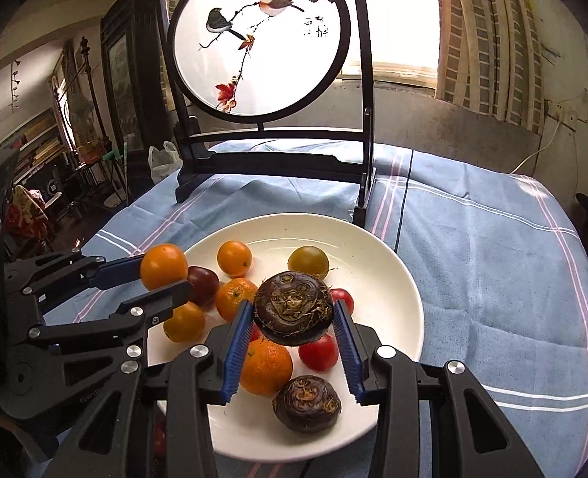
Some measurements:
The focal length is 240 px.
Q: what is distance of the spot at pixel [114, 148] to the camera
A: 58.5 in
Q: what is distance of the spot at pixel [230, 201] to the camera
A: 15.0 in
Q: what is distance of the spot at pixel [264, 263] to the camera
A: 10.7 in
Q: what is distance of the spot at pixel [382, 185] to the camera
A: 15.3 in
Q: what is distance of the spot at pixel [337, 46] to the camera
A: 9.5 in
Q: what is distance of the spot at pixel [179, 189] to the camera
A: 16.8 in
